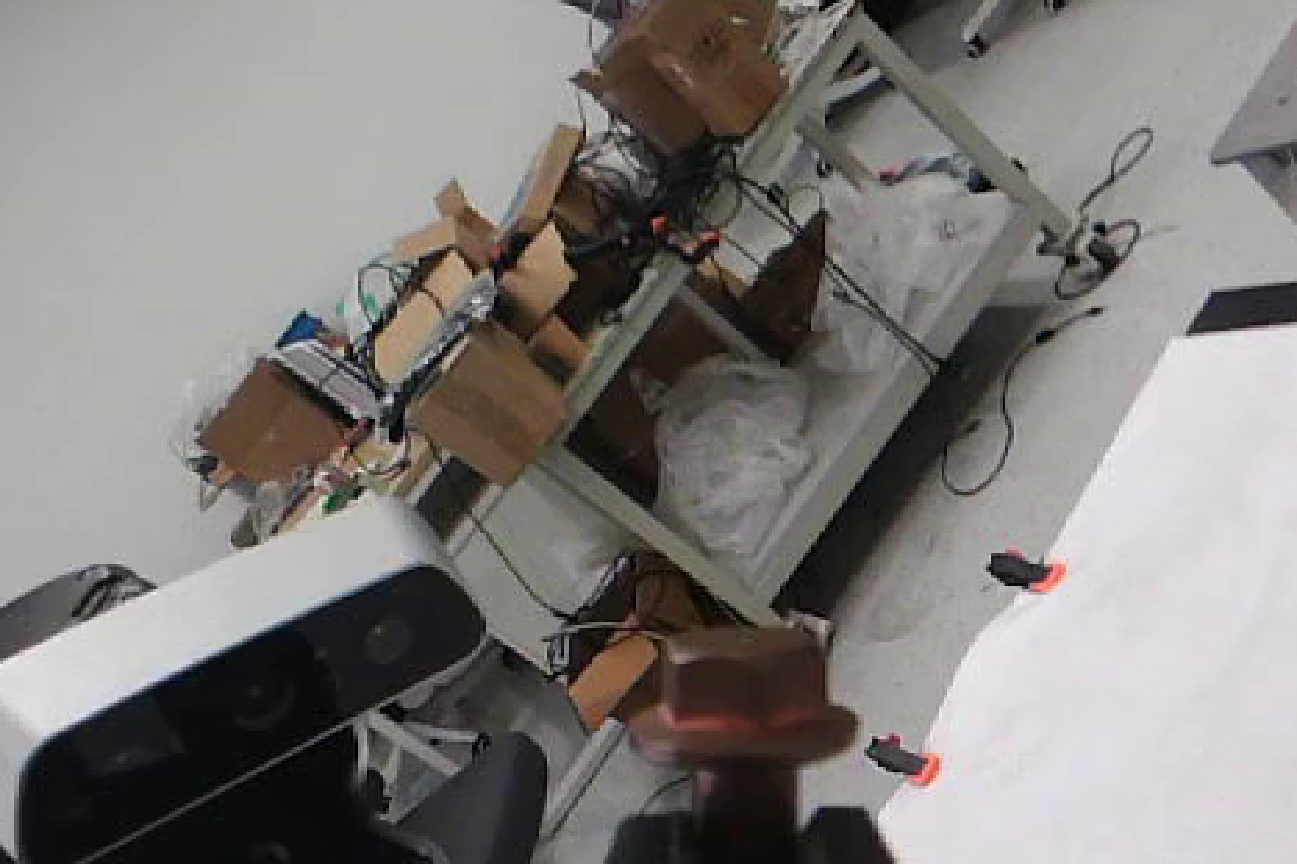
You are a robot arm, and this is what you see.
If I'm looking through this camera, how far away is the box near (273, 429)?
It's 311.6 cm away.
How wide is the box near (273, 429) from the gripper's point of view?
The box near (273, 429): about 22.3 cm.
